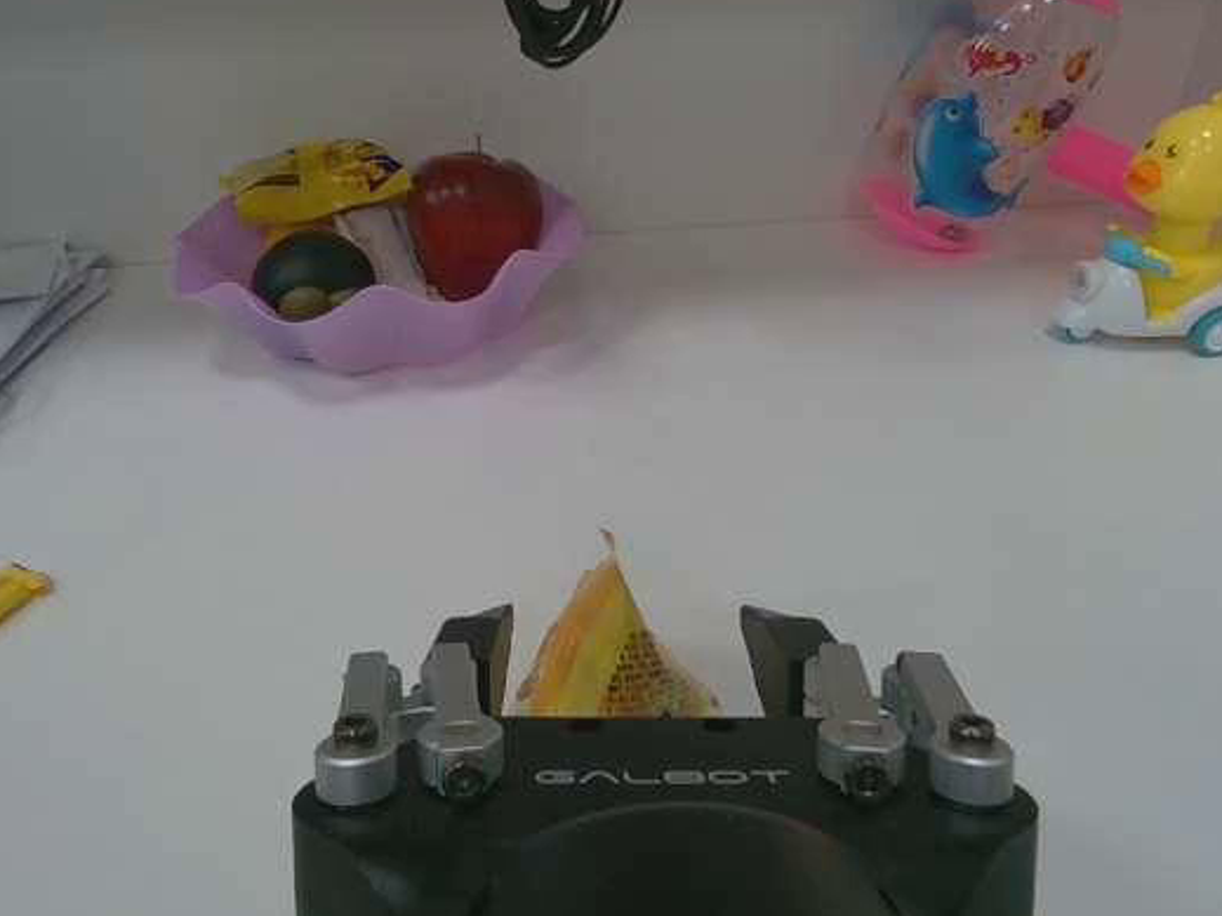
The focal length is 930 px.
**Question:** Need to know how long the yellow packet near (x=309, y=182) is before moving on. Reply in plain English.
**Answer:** Measured end to end, the yellow packet near (x=309, y=182) is approximately 3.4 in.

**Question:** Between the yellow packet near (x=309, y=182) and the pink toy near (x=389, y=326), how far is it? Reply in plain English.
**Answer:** Straight-line distance, the pink toy near (x=389, y=326) to the yellow packet near (x=309, y=182): 4.5 in.

